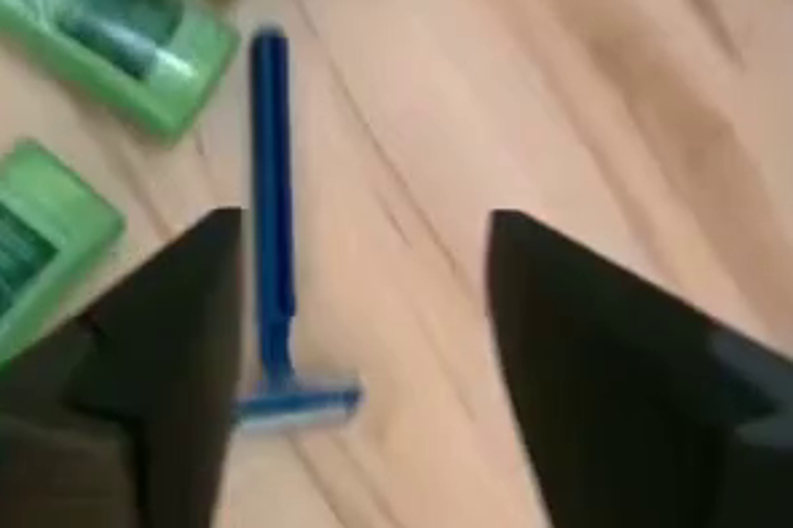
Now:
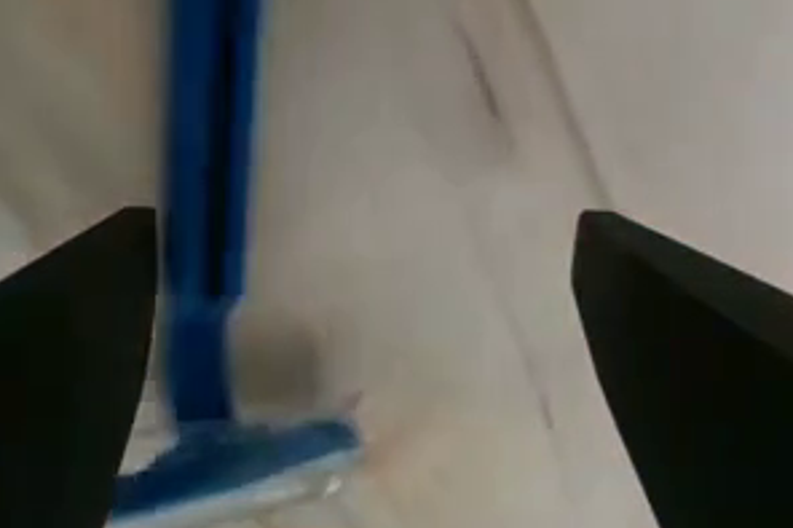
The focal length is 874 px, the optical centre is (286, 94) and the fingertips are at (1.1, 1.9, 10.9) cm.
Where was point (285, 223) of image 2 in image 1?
[311, 273]
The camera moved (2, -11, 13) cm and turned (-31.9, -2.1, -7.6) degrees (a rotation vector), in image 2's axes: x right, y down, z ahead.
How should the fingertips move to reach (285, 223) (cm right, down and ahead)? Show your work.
Match in image 1: (311, 273)
Lens distortion: small
With the camera's turn undone = (311, 273) rotated by (31.9, 2.1, 7.6) degrees = (355, -224)
Disparity in y = -224 - 223 = -447 px
Pixels from centre = -224 - 94 = -318 px
Depth = (focal length * move down - pixels from centre * move ahead) / disparity = (874 * (-11) - (-318) * 13) / (-447) = (-9614 - (-4134)) / (-447) = -5480 / (-447) = 12.3 cm
Right of the camera = (x - centre x) * depth / focal length = (285 - 286) * 12.3 / 874 = 0.0 cm
Down from the camera = (y - centre y) * depth / focal length = (223 - 94) * 12.3 / 874 = 1.8 cm
Offset = (right, down, depth) - fingertips = (0.0, 1.8, 12.3) - (1.1, 1.9, 10.9) = (-1.1, -0.1, 1.4) cm
Between the fingers? maybe
